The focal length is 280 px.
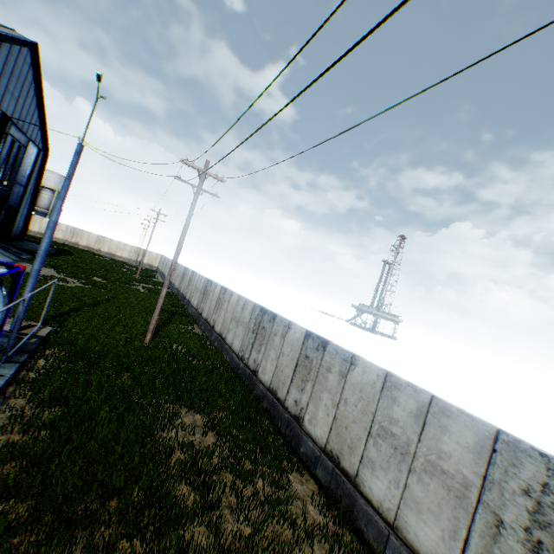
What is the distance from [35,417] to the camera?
21.5ft

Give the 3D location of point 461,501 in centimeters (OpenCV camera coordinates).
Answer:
(338, 411, 507)

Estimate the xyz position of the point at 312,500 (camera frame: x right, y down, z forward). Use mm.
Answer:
(901, 5614, 6949)

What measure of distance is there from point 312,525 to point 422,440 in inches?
129

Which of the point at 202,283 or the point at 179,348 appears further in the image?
the point at 202,283

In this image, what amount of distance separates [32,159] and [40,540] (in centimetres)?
3756

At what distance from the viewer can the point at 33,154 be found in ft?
95.5

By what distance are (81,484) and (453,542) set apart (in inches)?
276

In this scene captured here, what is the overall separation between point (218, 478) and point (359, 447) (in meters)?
3.64

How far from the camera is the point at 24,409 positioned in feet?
22.1

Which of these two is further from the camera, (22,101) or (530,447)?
(22,101)

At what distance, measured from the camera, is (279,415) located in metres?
10.1

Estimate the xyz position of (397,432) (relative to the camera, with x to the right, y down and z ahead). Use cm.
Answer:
(279, 359, 640)

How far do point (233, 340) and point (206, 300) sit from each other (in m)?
7.42

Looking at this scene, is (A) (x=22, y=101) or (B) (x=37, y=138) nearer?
(A) (x=22, y=101)

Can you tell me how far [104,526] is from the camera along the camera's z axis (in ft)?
16.1

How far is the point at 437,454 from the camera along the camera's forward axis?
5.60m

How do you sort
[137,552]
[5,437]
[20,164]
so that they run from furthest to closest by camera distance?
[20,164], [5,437], [137,552]

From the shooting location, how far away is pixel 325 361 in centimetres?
903

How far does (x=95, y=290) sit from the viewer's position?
70.6ft

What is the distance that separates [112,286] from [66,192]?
52.0 feet

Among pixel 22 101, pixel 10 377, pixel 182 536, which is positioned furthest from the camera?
pixel 22 101

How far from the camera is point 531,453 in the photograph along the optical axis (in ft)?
14.8
